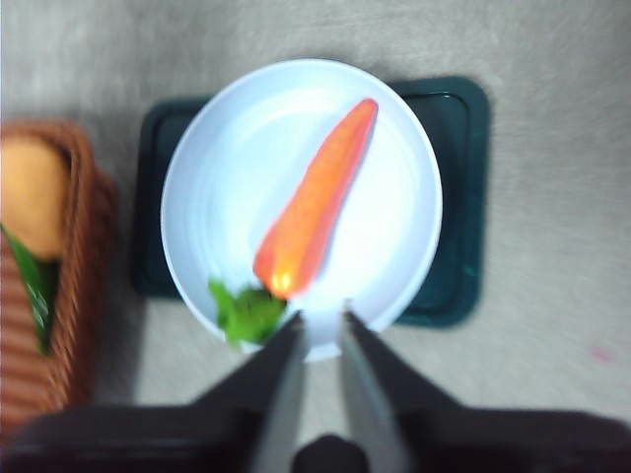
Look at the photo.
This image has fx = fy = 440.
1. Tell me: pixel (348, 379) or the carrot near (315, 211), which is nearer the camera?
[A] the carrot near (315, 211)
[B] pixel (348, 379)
B
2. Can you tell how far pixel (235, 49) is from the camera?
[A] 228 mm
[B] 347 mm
B
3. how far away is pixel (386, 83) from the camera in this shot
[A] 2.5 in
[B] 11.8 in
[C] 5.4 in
B
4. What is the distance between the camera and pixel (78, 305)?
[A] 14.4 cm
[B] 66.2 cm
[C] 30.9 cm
C
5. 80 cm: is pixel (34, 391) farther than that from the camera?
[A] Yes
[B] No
B
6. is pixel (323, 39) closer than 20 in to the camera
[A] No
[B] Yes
B
